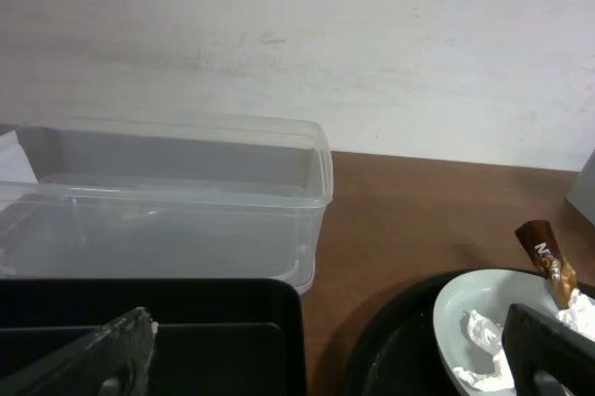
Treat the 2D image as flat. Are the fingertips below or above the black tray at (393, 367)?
above

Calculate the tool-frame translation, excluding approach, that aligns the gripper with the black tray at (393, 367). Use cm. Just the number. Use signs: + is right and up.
(+4.8, -16.5)

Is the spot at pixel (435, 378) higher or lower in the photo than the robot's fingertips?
lower

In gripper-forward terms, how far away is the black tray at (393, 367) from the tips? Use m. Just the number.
0.118

